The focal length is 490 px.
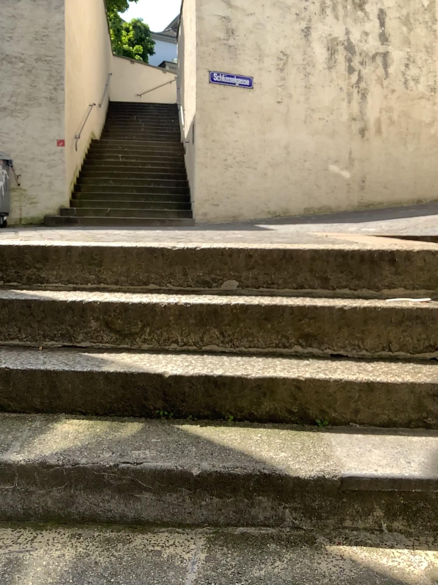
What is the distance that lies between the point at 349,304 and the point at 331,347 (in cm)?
16

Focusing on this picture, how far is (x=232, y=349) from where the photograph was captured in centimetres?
172

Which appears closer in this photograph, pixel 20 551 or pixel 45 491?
pixel 20 551

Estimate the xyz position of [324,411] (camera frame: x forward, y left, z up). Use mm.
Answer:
(1457, -309, -358)

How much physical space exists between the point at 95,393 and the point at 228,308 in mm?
531

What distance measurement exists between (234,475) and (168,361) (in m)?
0.49

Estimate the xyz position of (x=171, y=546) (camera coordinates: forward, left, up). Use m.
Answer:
(1.14, 0.11, -0.59)

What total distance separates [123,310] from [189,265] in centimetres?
36

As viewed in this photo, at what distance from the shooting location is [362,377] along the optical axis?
1.46 meters

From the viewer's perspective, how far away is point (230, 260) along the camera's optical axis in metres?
1.96

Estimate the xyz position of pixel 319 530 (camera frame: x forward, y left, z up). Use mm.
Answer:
(1187, -241, -579)

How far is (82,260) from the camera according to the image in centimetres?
202

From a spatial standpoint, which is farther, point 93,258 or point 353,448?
point 93,258

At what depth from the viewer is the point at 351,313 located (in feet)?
5.57

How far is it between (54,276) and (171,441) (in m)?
1.00

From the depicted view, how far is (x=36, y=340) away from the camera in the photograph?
1.77m

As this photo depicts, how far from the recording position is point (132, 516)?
1.23 metres

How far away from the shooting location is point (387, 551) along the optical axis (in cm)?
113

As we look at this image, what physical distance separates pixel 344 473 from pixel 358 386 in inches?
12.8

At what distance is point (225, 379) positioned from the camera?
147cm

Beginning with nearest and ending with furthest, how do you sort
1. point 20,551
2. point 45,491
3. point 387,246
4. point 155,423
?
1. point 20,551
2. point 45,491
3. point 155,423
4. point 387,246

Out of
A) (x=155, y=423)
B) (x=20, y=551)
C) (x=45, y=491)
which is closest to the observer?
(x=20, y=551)

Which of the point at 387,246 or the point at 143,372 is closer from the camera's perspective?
the point at 143,372
